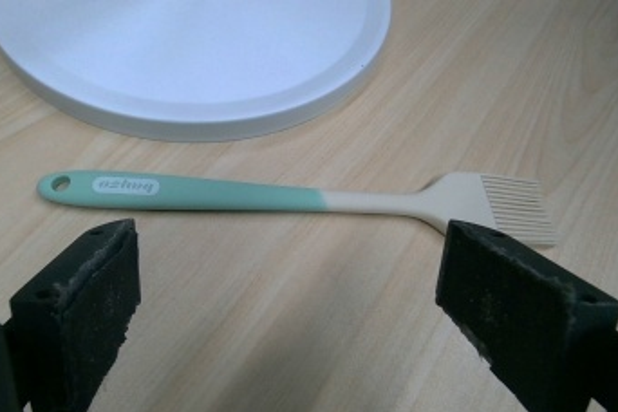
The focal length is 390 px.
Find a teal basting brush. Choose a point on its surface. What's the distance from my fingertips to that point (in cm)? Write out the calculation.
Where the fingertips would meet: at (288, 243), depth ~ 11.4 cm
Teal basting brush: at (279, 194), depth ~ 15.2 cm
Ahead = object depth - fingertip depth = 15.2 - 11.4 = 3.8 cm
Right of the fingertips ~ 0.0 cm
Down from the fingertips ~ -1.6 cm
Straight-line distance = sqrt(ahead**2 + right**2 + down**2) = sqrt(3.8**2 + 0.0**2 + (-1.6)**2) = 4.1 cm
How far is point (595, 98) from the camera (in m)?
0.204
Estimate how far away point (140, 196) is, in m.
0.146
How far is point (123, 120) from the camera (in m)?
0.161
